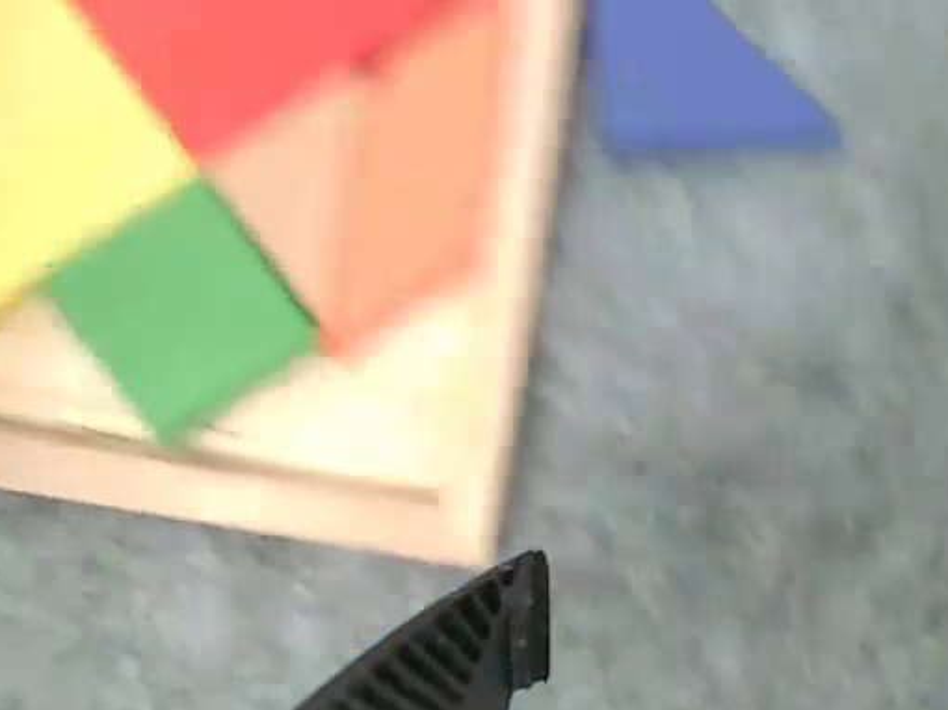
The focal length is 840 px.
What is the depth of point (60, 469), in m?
0.168
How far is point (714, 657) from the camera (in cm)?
18.3
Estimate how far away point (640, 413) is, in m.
0.182
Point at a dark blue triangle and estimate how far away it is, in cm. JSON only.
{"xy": [690, 84], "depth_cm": 17.4}
